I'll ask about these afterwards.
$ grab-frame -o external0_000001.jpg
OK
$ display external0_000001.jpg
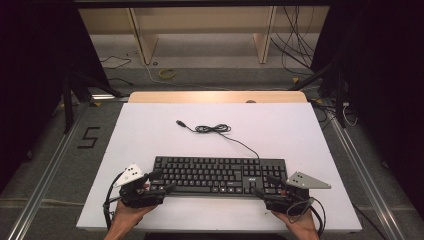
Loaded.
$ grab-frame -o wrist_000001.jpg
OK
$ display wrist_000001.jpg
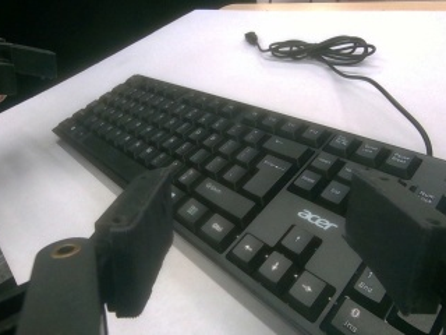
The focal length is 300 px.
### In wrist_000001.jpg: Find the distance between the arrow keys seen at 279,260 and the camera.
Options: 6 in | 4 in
6 in

